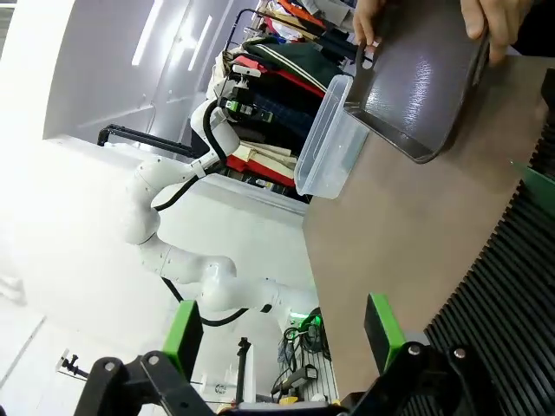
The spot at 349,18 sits two hundred sixty-six centimetres from the camera.
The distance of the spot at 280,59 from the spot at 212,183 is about one hundred centimetres.
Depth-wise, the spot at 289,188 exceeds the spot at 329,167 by one hundred seventy-four centimetres.
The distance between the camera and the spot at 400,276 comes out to forty-four centimetres.
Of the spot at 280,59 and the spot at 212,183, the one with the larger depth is the spot at 212,183.
